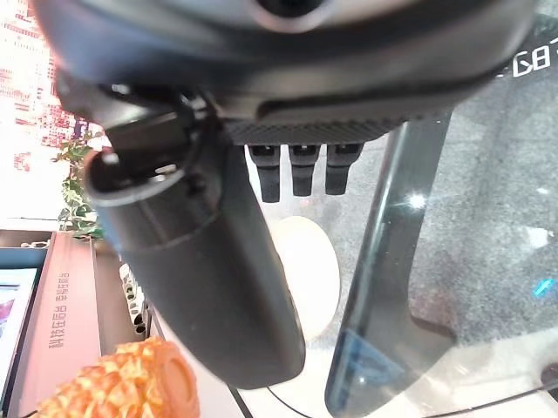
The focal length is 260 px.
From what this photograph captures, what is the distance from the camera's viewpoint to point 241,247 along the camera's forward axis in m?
0.060

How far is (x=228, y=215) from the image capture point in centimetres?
5.6

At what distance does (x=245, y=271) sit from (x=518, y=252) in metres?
0.250

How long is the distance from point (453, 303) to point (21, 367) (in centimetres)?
139.7

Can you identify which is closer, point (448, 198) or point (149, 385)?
point (149, 385)

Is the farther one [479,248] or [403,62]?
[479,248]

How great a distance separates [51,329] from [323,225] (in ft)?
4.671

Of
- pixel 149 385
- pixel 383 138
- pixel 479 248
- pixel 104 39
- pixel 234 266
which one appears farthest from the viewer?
pixel 383 138

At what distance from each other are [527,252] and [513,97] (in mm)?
128

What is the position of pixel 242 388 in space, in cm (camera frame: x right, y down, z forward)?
(-1.2, 6.0, 9.2)

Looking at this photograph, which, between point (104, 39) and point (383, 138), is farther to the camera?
point (383, 138)

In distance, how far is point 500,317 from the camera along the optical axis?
21.8cm

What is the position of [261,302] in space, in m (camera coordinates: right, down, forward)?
(-0.004, 0.023, 0.070)

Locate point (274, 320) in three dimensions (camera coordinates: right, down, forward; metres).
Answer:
(-0.001, 0.030, 0.076)

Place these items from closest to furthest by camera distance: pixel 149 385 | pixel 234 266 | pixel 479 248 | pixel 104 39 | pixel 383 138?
pixel 104 39 → pixel 234 266 → pixel 149 385 → pixel 479 248 → pixel 383 138

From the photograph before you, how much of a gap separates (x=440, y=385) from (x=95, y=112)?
13.40 inches

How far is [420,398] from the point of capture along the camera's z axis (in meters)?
0.271

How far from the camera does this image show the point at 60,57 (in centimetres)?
4.2

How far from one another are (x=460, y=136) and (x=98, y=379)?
342 millimetres

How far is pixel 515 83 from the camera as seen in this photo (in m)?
0.214

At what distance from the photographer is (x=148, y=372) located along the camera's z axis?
0.164 metres

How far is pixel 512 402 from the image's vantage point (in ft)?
0.814

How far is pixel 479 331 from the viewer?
0.230 metres
